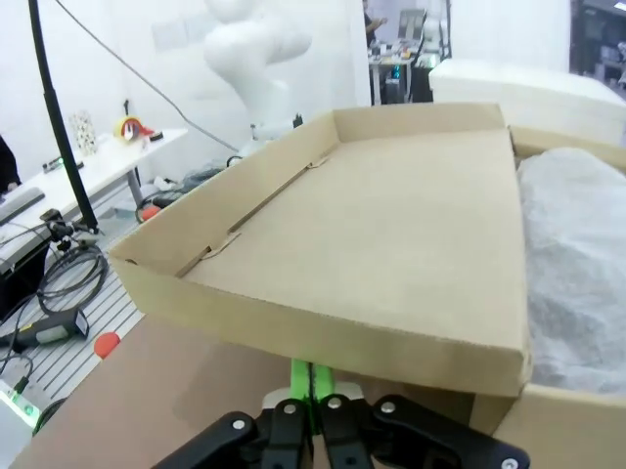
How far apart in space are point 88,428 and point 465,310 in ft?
1.01

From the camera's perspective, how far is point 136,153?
3.519 ft

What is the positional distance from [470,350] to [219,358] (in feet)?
0.81

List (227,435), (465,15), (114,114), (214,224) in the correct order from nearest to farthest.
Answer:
1. (227,435)
2. (214,224)
3. (465,15)
4. (114,114)

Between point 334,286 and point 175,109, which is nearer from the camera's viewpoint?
point 334,286

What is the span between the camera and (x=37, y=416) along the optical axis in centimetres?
34.0

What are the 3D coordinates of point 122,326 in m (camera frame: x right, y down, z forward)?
(-0.313, 0.138, 0.520)

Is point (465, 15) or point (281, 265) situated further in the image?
point (465, 15)

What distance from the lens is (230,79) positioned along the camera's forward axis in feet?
2.25

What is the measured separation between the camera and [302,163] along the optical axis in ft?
1.10

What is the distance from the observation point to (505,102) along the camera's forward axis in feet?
1.52

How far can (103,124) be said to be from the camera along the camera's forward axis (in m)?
2.43

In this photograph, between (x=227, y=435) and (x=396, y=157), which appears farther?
(x=396, y=157)

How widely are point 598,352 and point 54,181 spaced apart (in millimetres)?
1425

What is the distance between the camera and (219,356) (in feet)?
0.98

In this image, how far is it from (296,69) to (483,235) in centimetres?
192.8

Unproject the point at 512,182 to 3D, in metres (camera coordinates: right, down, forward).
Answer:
(0.139, -0.043, 0.219)

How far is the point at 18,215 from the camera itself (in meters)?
0.83

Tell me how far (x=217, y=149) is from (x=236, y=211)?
2380 millimetres

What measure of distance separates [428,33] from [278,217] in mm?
2832

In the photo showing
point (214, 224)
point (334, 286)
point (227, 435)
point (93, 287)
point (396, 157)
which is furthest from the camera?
point (93, 287)

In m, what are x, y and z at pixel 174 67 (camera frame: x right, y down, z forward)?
(-0.987, -1.256, 2.203)

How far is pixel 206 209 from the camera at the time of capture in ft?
0.76
